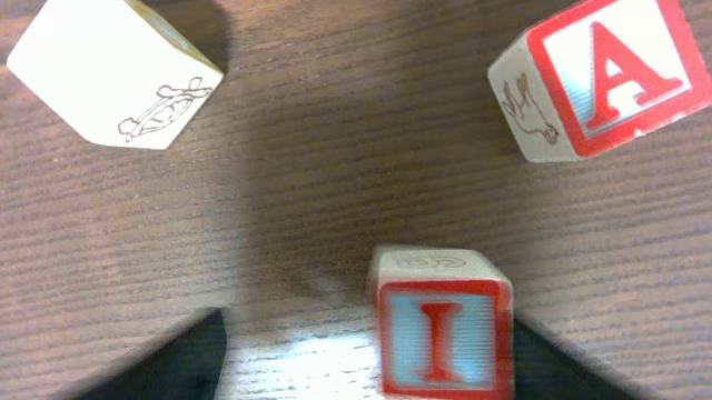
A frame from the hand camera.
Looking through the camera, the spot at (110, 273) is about 11.9 cm away.
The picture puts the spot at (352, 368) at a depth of 11.5 cm.
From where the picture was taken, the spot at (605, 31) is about 7.3 cm away.
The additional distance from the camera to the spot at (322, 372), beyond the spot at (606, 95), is 4.2 cm.
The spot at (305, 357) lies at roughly 11.6 cm from the camera.
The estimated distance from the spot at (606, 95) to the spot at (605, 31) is 1.3 cm.
